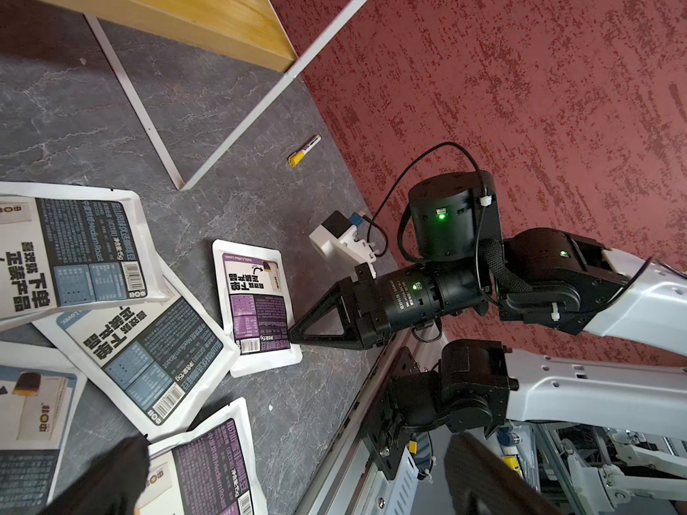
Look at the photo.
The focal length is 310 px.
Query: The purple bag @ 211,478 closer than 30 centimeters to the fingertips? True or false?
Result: True.
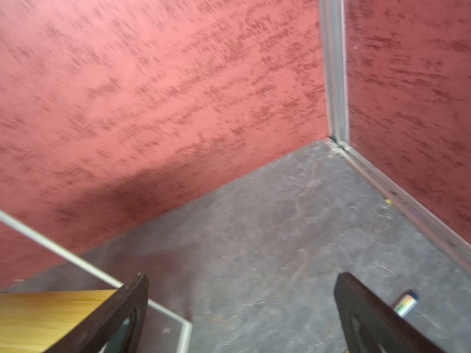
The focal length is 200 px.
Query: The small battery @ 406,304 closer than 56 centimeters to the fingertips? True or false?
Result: True.
